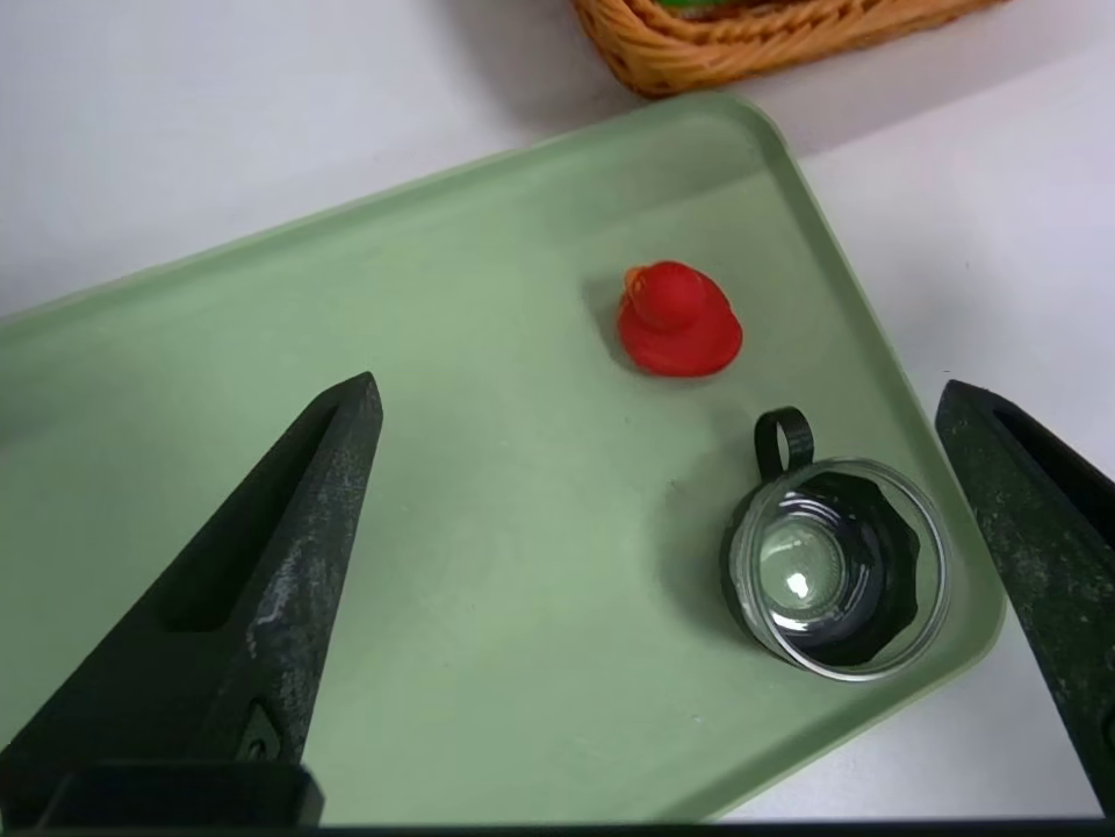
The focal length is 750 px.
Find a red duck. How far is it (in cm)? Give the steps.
Location: (681, 319)
Edge pixels: (617, 318), (736, 318)
Apparent span = 736 - 617 = 119 px
Physical span ≈ 4.8 cm
Distance from the camera = focal length × physical span / apparent span = 750 × 4.8 / 119 = 30.3 cm
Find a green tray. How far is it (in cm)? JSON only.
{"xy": [489, 745], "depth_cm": 27.2}
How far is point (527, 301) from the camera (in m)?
0.310
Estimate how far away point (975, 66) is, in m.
0.376
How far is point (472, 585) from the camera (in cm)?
28.2
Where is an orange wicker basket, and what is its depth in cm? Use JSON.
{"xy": [745, 45], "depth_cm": 25.5}
